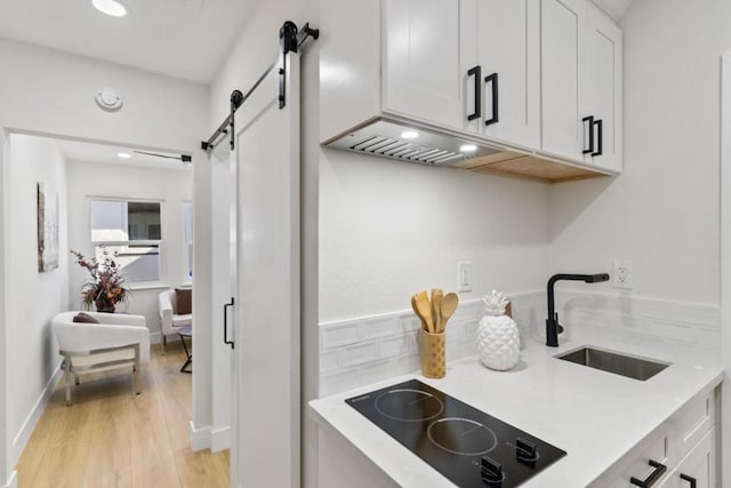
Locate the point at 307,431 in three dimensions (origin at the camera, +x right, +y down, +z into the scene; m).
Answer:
(-0.19, 0.63, 1.19)

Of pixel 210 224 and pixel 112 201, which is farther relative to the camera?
pixel 112 201

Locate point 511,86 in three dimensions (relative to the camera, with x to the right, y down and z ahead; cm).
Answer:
(47, -51, 114)

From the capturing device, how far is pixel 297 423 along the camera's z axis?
3.89 ft

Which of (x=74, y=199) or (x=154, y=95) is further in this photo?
(x=74, y=199)

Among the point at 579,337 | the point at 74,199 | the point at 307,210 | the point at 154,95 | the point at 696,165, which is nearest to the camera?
the point at 307,210

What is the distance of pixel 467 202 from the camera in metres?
1.50

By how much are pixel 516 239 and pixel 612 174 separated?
50 cm

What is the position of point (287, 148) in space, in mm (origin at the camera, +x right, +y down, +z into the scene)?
(-266, -327, 1209)

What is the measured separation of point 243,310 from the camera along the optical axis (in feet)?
5.42

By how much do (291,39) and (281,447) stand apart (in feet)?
4.61

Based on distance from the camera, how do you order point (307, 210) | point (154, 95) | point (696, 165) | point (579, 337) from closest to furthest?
point (307, 210) < point (696, 165) < point (579, 337) < point (154, 95)

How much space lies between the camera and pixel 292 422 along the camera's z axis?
46.4 inches

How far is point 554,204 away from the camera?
1.86 m

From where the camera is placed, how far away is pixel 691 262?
4.66 ft

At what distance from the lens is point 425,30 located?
925 mm

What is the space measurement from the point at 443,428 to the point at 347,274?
517 mm

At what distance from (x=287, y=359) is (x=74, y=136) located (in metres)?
1.84

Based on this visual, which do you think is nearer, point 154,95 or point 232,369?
point 232,369

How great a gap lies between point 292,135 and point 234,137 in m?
0.75

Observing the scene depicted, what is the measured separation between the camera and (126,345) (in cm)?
337

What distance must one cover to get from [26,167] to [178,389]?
227 centimetres

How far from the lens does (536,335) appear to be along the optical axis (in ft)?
5.75
